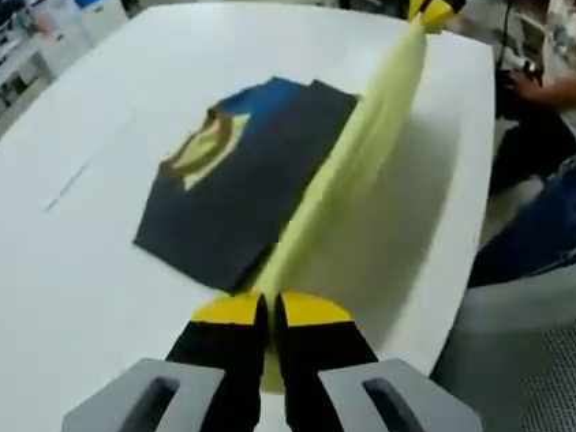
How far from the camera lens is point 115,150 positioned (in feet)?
1.374

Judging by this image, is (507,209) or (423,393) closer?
(423,393)

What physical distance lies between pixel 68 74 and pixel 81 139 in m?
0.477

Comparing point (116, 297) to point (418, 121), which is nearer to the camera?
point (116, 297)

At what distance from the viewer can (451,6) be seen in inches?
7.53

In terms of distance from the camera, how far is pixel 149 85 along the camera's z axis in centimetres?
50.4

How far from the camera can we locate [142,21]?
2.489 feet

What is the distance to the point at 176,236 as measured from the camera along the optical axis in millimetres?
314

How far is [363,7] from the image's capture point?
1839 mm

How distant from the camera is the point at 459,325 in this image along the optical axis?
239 millimetres

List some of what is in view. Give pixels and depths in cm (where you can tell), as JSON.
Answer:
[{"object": "gold emblem", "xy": [202, 151], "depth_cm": 37.3}, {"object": "pale yellow fabric garment", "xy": [359, 157], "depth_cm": 15.3}, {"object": "white tabletop", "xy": [25, 259]}]

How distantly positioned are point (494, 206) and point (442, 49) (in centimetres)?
80.1

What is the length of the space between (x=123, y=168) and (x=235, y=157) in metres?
0.192

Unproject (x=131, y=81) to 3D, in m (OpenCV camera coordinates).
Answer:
(-0.350, -0.293, 0.529)

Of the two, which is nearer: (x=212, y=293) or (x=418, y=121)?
(x=212, y=293)

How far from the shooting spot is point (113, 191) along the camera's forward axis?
373 mm

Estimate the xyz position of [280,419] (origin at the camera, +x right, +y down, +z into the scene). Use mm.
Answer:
(-3, 186, 216)

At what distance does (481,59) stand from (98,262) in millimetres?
719
